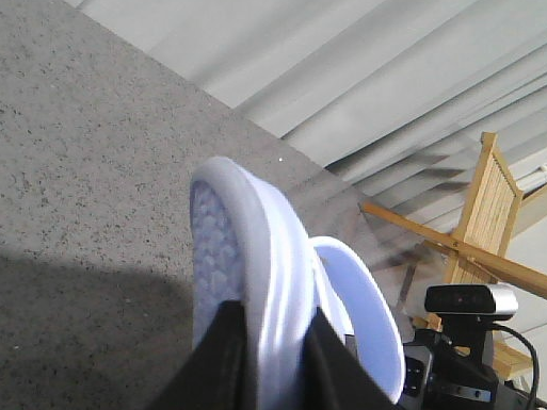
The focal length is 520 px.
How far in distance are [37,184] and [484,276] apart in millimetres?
931

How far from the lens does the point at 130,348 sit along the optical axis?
1.154 ft

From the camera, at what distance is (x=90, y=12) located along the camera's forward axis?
49.1cm

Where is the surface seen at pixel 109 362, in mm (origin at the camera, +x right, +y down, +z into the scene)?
(-102, 98, 331)

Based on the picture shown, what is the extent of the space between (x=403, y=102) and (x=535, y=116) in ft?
1.20

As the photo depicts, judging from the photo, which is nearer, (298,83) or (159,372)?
(159,372)

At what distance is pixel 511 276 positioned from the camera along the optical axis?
2.911 feet

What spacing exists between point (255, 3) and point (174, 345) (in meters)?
0.36

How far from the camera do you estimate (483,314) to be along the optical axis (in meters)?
0.41

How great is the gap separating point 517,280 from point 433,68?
15.36 inches

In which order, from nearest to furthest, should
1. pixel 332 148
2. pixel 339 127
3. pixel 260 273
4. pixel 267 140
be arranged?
pixel 260 273 < pixel 267 140 < pixel 339 127 < pixel 332 148

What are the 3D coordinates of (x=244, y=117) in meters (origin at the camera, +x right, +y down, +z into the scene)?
(-0.040, -0.121, 0.725)

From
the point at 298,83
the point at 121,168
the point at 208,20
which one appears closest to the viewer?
the point at 121,168

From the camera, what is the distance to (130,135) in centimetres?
46.5

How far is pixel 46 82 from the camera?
15.70 inches

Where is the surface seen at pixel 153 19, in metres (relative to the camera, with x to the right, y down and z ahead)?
(-0.120, -0.185, 0.524)

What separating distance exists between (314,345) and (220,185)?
5.1cm

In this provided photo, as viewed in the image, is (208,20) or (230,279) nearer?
(230,279)

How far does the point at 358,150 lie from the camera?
0.96 metres

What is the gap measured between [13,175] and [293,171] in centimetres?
50.8

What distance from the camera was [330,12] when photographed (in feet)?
1.96

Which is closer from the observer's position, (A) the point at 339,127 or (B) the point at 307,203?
(B) the point at 307,203

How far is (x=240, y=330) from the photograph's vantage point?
0.10 meters
